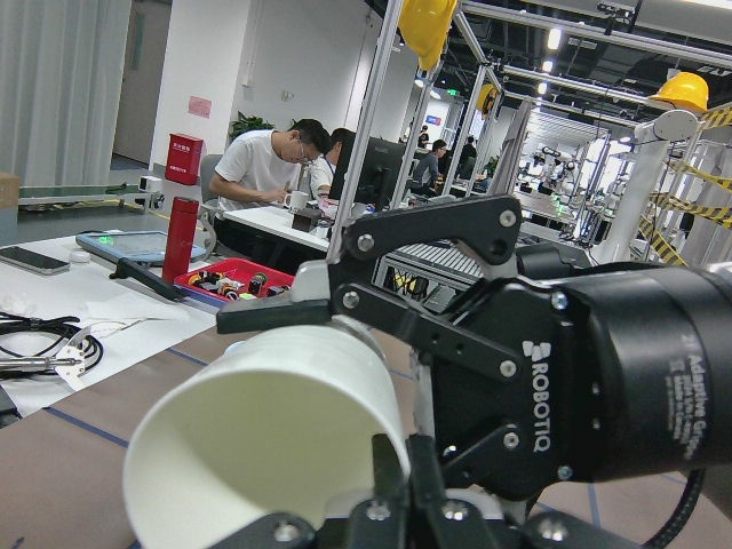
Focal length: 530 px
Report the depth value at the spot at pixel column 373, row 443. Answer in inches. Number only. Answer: 6.0
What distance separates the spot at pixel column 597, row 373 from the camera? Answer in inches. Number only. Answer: 6.8
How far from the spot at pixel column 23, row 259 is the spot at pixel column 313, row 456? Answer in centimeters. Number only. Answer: 132.1
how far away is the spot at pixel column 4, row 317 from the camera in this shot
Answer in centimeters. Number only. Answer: 95.8
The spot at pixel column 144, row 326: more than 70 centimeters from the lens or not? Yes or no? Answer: Yes.
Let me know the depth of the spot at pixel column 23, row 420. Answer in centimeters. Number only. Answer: 63.3
